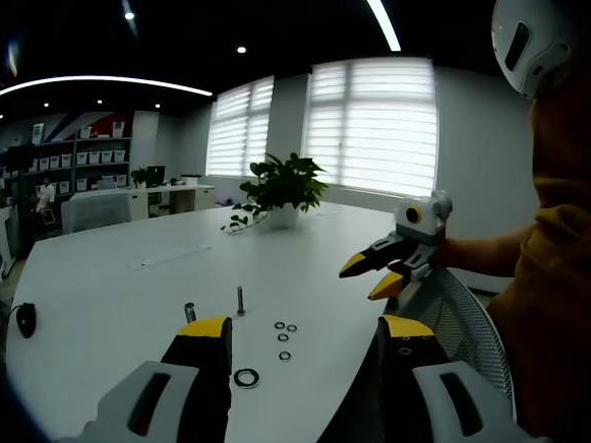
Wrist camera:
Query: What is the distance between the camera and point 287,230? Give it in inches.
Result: 42.0
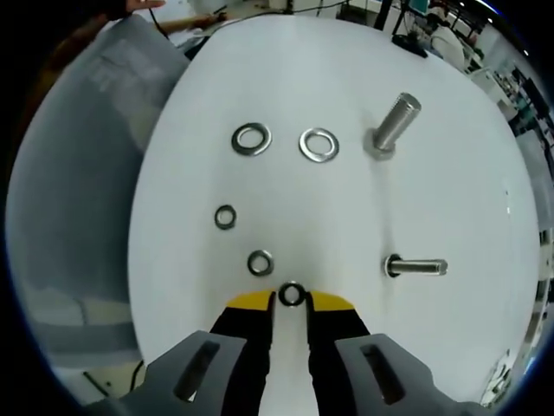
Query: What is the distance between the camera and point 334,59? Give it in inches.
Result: 7.5
